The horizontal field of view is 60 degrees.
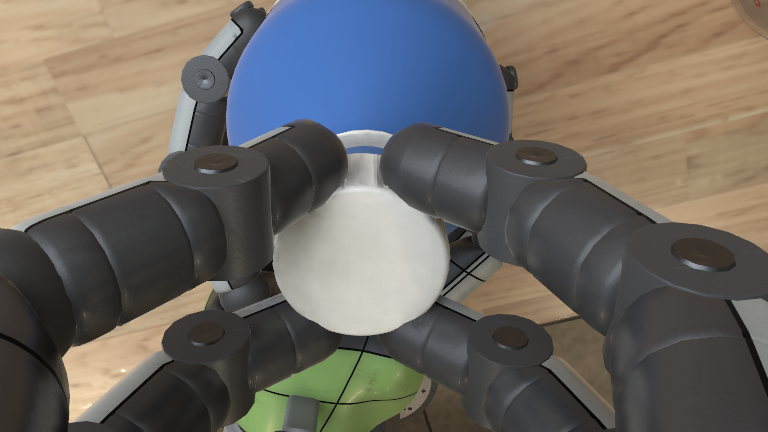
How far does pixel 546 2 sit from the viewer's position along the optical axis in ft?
1.064

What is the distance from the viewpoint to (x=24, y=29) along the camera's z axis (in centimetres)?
32.9

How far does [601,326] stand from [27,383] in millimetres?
67

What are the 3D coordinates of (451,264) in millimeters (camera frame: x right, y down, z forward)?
(25, 18, 247)

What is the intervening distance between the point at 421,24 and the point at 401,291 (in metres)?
0.070

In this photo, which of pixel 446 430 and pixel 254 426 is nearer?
pixel 254 426

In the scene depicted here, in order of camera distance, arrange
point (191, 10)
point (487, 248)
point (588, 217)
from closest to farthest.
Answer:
1. point (588, 217)
2. point (487, 248)
3. point (191, 10)

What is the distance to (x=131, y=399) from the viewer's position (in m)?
0.108

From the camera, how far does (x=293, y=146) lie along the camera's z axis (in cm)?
11.3

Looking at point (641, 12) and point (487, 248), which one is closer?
point (487, 248)

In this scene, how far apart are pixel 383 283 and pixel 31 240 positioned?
65 millimetres

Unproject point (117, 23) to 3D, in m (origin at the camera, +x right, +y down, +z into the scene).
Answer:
(-0.130, -0.094, 0.328)

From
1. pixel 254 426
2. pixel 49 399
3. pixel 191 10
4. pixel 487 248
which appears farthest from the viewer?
pixel 191 10

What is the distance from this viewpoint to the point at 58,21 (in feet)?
1.073

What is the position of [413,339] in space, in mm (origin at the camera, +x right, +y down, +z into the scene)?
(6, 24, 132)

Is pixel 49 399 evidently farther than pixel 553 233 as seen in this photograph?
No

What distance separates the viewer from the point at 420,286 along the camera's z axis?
0.130 meters

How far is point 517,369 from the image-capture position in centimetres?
11.9

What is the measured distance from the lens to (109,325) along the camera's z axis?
0.087 m

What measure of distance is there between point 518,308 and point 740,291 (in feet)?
1.120

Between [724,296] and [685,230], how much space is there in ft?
0.048

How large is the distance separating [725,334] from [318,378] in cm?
19.4

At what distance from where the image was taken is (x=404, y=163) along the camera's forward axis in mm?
117
